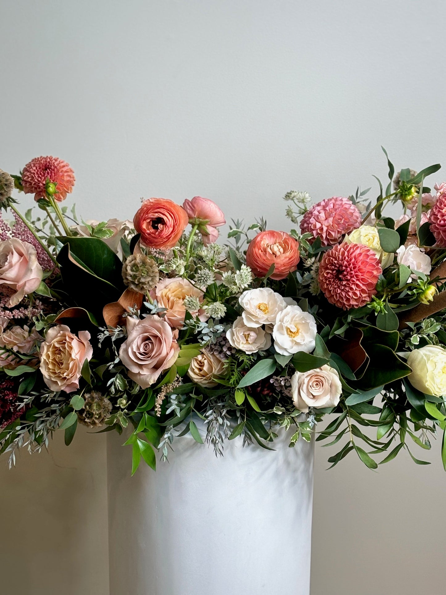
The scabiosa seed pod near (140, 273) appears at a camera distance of 0.934 m.
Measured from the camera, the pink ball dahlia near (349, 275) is 0.943 m away.
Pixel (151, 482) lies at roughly 1.034 m from the camera.
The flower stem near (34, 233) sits 0.993 m from the camera.
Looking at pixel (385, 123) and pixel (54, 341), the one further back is pixel (385, 123).
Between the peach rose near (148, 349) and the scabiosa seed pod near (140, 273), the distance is 0.091 m.
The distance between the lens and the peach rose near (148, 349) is 0.938 m.
